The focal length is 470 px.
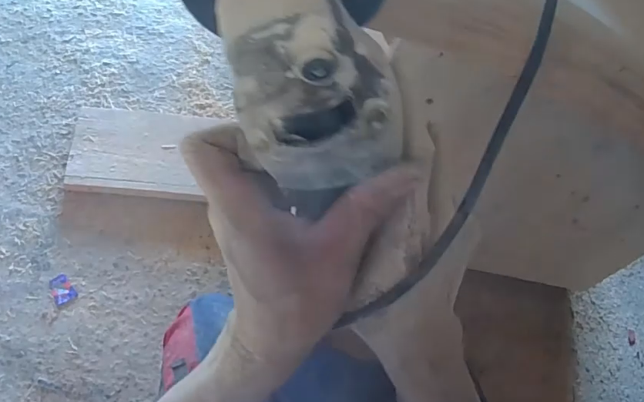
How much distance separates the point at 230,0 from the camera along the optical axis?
0.618ft

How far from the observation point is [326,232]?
0.764 ft

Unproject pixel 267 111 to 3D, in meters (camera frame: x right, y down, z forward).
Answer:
(-0.022, -0.039, 0.205)

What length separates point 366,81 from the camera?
0.196 m

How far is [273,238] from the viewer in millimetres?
233

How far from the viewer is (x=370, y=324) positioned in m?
0.275

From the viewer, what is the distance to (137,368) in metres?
0.816

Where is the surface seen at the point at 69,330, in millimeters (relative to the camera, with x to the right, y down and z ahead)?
(-484, 248, 794)

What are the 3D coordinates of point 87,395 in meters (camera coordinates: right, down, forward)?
(-0.435, 0.367, 0.758)

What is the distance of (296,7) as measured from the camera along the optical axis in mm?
177

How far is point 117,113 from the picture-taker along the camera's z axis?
104.3cm

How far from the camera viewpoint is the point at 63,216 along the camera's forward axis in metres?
0.906
